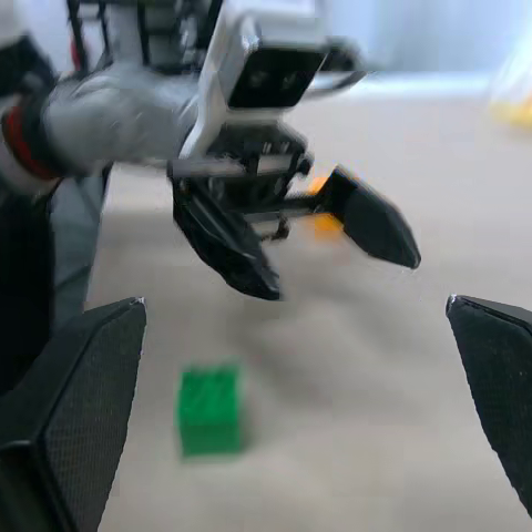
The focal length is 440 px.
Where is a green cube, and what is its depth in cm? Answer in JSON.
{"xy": [208, 411], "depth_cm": 19.8}
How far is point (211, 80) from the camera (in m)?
0.22
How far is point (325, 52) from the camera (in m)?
0.20
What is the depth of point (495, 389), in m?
0.08
